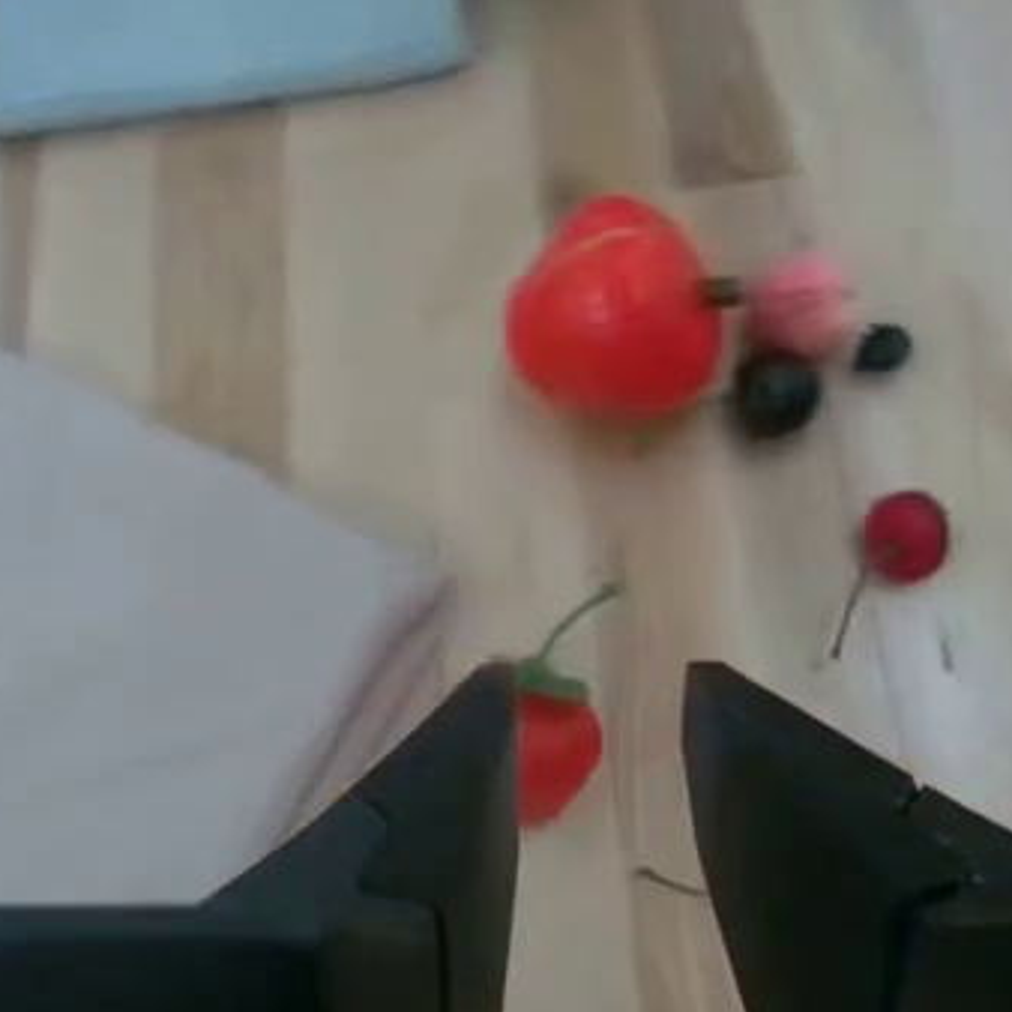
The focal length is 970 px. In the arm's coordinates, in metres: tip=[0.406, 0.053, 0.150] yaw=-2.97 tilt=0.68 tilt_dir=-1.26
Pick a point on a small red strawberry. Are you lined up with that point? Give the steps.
Small red strawberry: at (552, 747)
Where the gripper would land if it went straight down: (619, 784)
Gap right in the image ≈ -0.016 m
Gap up in the image ≈ 0.007 m
Image right, in the arm's axes = (cos(yaw), sin(yaw)) = (cos(-2.97), sin(-2.97)) = (-0.985, -0.171)
Image up, in the arm's axes = (-sin(yaw), cos(yaw)) = (0.171, -0.985)
Move = gap right · image right + gap up · image up = -0.016 · (-0.985, -0.171) + 0.007 · (0.171, -0.985) = (0.017, -0.004) m
New position = tip + move = (0.406, 0.053) + (0.017, -0.004) = (0.423, 0.049) m
Length of the move = √(0.017² + (-0.004)²) = 0.017 m
Lined up (within 0.02 m)? 0.017 < 0.02, so yes
